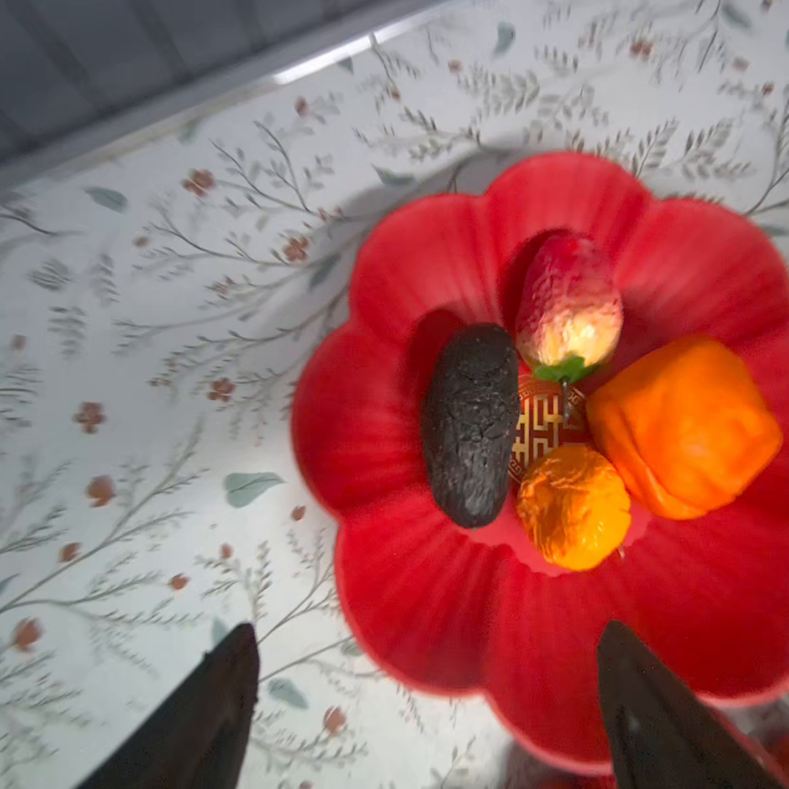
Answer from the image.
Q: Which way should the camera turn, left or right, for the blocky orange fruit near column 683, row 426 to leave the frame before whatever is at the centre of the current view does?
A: left
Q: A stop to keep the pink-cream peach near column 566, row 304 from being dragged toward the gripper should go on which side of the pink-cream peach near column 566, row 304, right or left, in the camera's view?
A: left
